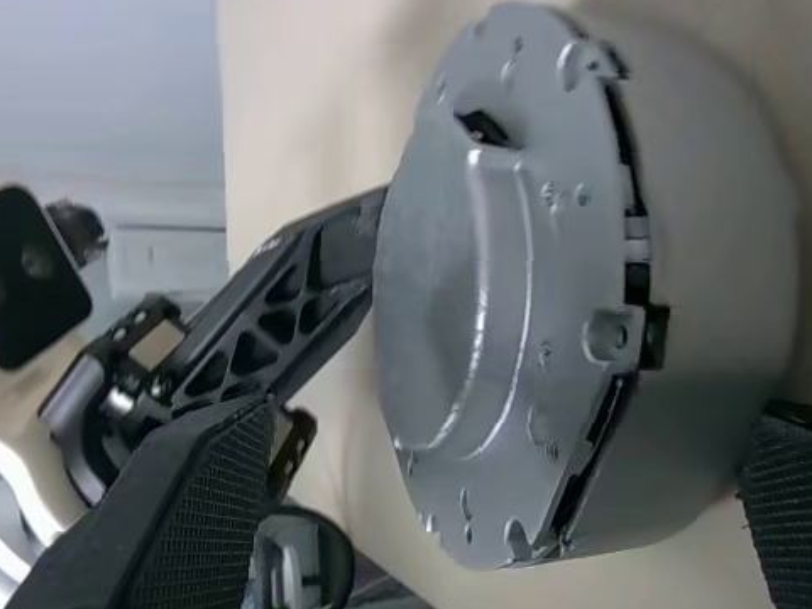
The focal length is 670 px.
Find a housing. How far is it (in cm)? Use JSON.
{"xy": [699, 273], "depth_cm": 7.5}
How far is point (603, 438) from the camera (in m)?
0.08
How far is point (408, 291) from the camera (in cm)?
12.0
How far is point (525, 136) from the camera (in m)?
0.09
